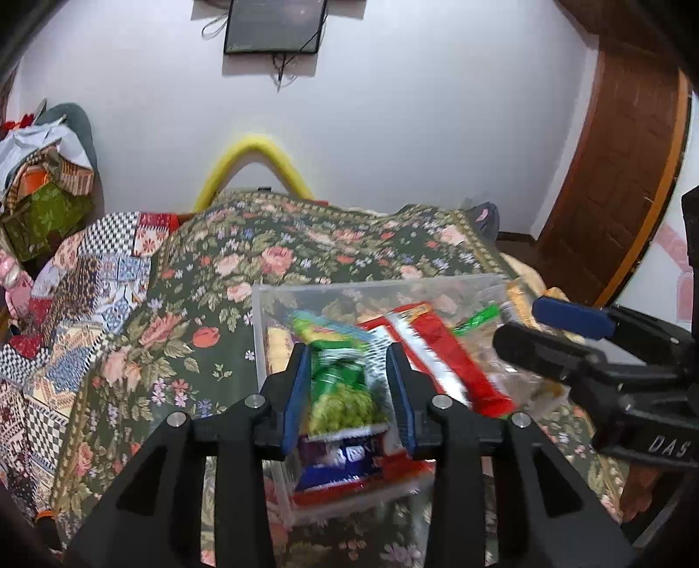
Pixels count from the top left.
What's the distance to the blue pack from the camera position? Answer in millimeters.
approx. 138 millimetres
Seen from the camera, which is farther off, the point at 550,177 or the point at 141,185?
the point at 550,177
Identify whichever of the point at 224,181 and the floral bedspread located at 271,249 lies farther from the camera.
the point at 224,181
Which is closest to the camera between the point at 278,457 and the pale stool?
I can't tell, because I don't see any pale stool.
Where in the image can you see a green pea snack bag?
339,384
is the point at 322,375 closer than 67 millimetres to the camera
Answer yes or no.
no
